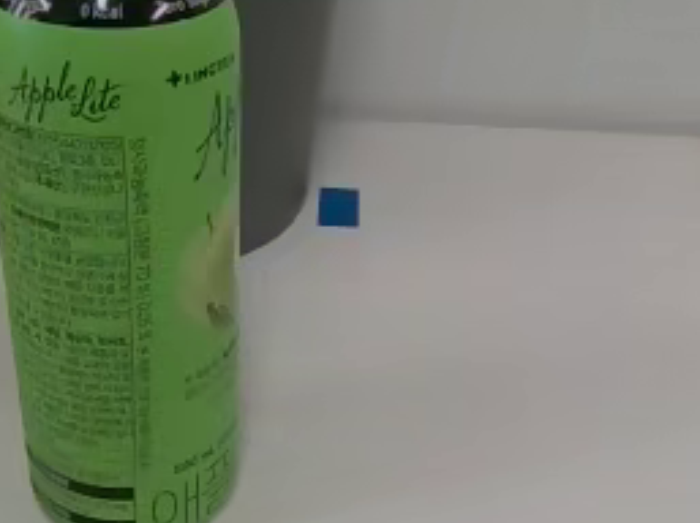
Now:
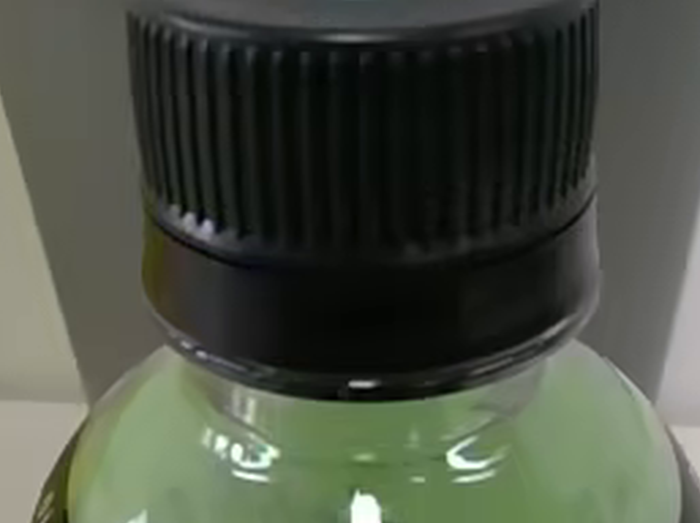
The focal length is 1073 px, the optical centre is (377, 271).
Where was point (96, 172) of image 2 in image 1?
out of view
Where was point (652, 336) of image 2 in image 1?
out of view
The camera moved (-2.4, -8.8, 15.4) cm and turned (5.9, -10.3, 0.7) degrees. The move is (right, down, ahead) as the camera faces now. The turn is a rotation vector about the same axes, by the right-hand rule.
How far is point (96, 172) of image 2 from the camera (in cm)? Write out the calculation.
In image 1: out of view, so can't triangulate
Depth by eye: about 23.0 cm
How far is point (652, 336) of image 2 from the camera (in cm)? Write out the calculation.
In image 1: out of view, so can't triangulate
Depth by eye: about 28.2 cm
